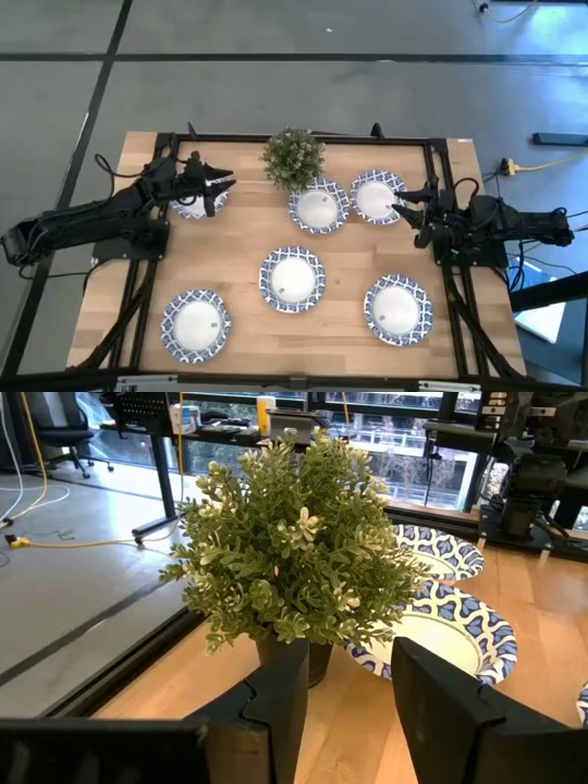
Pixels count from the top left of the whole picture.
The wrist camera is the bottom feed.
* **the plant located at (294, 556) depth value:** 23 cm
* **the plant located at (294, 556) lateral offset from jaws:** 3 cm left
